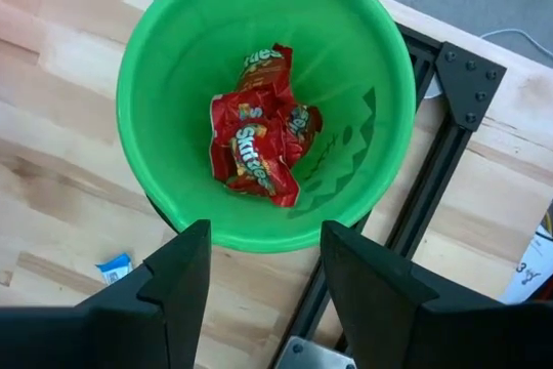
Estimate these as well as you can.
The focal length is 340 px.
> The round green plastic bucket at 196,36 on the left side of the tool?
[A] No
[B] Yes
[B] Yes
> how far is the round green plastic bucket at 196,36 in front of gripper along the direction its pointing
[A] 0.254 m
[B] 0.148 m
[B] 0.148 m
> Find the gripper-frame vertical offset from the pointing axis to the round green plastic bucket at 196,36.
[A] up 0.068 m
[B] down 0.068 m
[A] up 0.068 m
